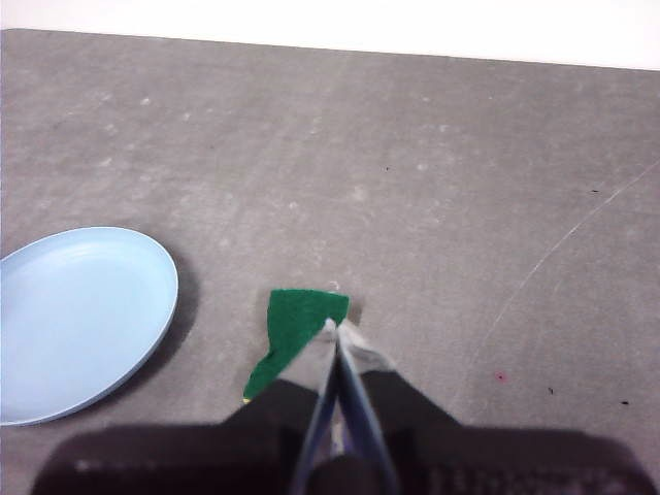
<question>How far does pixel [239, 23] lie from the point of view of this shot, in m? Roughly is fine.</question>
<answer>0.78</answer>
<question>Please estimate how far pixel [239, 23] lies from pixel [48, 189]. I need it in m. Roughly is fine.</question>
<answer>0.42</answer>
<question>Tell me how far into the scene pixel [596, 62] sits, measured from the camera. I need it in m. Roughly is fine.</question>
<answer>0.69</answer>
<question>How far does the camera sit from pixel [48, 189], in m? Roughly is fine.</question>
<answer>0.55</answer>
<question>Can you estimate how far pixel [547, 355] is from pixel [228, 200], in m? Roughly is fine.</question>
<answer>0.36</answer>
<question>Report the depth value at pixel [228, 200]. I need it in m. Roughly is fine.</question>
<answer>0.53</answer>
